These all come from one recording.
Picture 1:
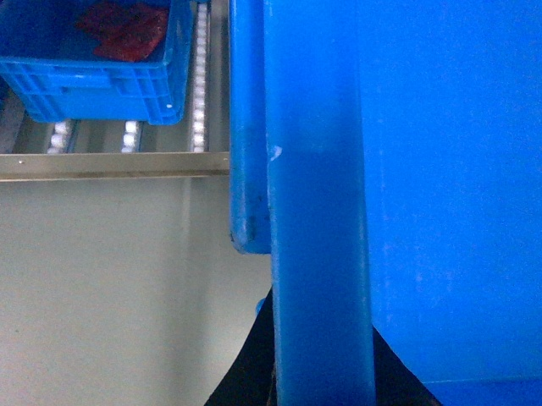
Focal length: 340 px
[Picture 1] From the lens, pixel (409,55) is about 0.226 m away.
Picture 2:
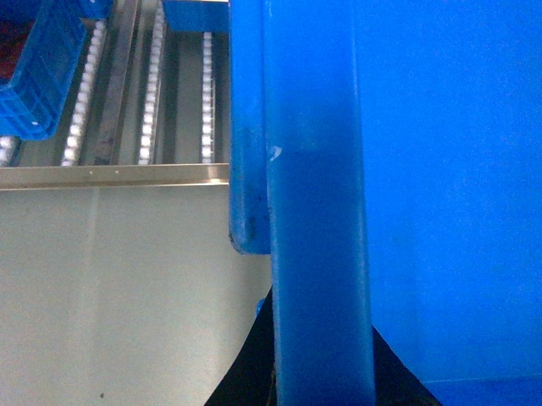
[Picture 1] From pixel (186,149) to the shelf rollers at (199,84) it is 0.180 m.
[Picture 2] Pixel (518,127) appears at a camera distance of 0.230 m.
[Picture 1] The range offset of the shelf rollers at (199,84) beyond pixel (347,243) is 0.791 m.
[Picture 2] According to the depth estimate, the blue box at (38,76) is 0.800 m from the camera.
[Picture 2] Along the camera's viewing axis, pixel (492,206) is 0.226 m out.
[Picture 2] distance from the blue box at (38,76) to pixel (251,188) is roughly 0.959 m
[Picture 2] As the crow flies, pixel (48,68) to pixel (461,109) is 0.963 m.
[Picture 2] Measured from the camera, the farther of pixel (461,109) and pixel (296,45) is pixel (461,109).
